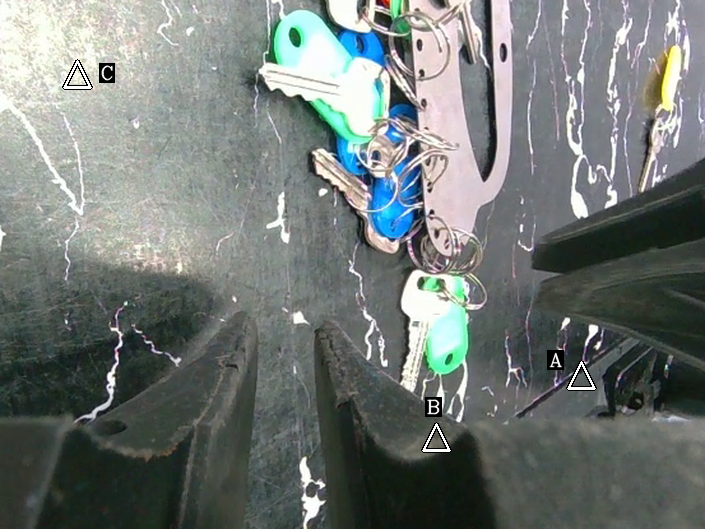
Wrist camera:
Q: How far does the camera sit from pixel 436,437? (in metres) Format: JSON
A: {"estimate_m": 0.072}
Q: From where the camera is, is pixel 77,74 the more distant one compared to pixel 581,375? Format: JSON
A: {"estimate": false}
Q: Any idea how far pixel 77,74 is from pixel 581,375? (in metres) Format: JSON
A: {"estimate_m": 0.347}
